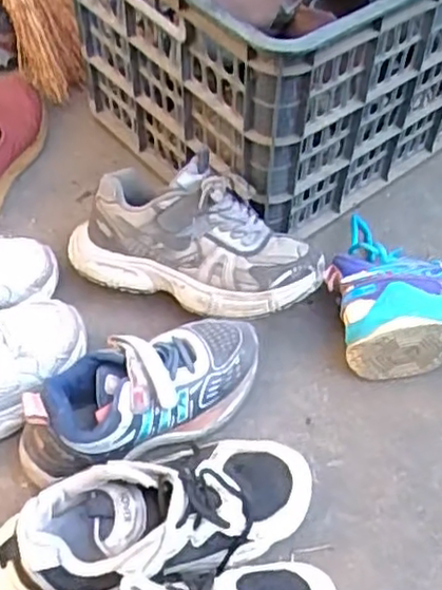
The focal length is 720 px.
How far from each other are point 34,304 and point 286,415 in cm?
25.5

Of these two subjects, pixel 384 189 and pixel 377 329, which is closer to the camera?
pixel 377 329

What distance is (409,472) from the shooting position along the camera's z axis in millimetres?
630

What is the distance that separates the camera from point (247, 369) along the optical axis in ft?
2.15

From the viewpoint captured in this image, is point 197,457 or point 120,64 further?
point 120,64

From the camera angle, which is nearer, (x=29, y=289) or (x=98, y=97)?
(x=29, y=289)

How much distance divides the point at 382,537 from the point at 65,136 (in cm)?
61.0

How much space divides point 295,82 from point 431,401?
31.7 cm

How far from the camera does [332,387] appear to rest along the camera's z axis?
68.7 centimetres

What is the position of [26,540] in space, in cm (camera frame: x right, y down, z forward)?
(-13.0, 16.5, 50.4)

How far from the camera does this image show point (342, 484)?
24.65 inches

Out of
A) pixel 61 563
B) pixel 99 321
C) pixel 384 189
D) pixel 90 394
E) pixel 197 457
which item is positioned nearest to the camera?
pixel 61 563

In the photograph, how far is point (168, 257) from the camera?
0.68 meters

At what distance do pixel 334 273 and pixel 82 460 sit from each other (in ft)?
0.98

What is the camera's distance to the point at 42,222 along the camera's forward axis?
815mm

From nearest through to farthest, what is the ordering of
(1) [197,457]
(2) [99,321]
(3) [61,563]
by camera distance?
(3) [61,563], (1) [197,457], (2) [99,321]

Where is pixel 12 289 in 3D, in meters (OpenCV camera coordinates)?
(-0.196, -0.006, 0.691)

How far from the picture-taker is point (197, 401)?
628mm

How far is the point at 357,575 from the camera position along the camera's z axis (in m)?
0.58

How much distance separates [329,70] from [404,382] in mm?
298

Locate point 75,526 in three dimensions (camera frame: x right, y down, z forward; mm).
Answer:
(-112, 177, 575)

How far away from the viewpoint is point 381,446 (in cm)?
64.5

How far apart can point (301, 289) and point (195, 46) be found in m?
0.24
